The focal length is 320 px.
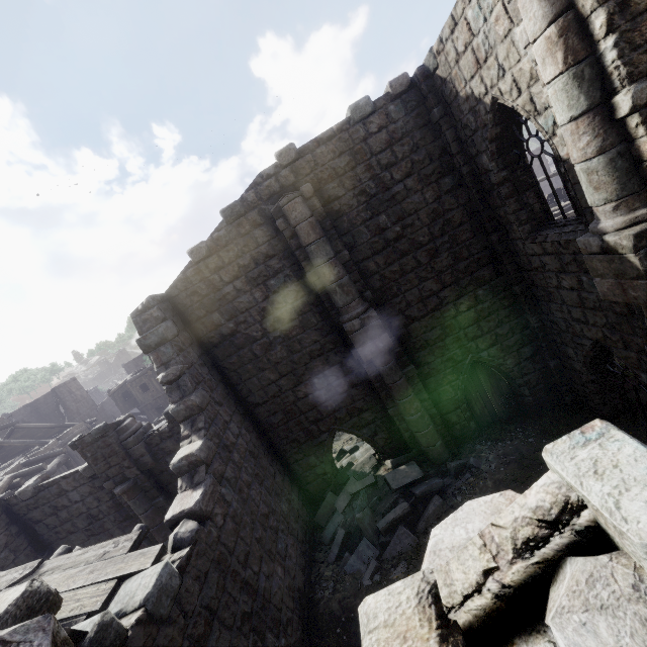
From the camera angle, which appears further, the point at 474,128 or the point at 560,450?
the point at 474,128

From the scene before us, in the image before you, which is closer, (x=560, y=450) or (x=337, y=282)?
(x=560, y=450)

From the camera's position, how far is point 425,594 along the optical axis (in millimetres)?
1431

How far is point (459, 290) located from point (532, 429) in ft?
15.1

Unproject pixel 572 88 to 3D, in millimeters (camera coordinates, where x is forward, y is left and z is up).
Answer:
(4484, -3454, 3258)

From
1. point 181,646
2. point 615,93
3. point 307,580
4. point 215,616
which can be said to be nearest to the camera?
point 615,93

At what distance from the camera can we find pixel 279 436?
10750 millimetres

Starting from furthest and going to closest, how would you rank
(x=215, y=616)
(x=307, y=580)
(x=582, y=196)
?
(x=307, y=580) > (x=582, y=196) > (x=215, y=616)

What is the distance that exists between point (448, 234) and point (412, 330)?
2981 millimetres

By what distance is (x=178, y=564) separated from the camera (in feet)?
17.5

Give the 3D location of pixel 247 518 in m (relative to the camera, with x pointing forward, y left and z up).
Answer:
(7.62, 1.80, -4.59)

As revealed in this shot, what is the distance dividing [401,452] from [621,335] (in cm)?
685

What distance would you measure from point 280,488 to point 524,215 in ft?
33.2

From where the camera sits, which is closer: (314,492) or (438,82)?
(438,82)

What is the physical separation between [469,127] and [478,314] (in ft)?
16.6

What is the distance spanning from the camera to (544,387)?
1037 centimetres

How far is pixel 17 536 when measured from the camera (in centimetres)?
1118

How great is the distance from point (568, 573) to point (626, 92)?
18.6ft

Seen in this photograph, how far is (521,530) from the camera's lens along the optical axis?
51.7 inches

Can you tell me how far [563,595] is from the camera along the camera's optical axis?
109 cm

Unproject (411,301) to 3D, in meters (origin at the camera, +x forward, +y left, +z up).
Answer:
(9.79, -2.68, 0.66)

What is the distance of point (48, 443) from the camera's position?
25.2m

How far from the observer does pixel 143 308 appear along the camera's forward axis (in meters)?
8.83
